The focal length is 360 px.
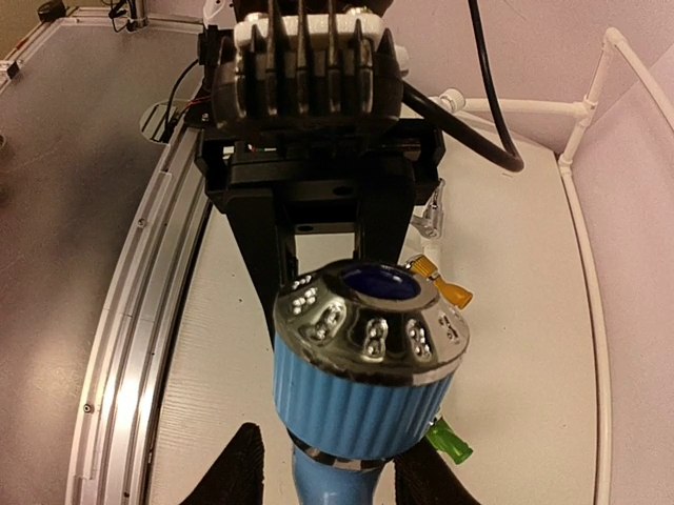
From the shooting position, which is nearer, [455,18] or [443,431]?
[443,431]

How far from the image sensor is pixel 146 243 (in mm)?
418

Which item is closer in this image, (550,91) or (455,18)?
(455,18)

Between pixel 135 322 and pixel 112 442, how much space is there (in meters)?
0.144

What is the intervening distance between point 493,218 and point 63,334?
2.247 feet

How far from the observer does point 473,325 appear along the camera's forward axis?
19.81 inches

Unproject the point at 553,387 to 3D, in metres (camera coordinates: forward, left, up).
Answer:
(0.493, -0.370, -0.222)

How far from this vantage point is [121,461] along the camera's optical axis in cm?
31.0

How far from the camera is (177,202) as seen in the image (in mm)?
453

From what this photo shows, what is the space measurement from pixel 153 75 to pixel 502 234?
26.99 inches

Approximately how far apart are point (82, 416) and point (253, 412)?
20.3 cm

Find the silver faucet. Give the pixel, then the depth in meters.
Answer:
[431,221], 0.447 meters

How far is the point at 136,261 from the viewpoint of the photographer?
0.406 metres

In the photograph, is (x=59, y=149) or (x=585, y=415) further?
(x=585, y=415)

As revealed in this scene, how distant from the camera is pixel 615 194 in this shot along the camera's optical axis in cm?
60.6

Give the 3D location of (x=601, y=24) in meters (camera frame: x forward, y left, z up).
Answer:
(0.463, -0.527, 0.442)

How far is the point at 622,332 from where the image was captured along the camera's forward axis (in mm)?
530

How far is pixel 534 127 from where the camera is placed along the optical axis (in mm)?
725
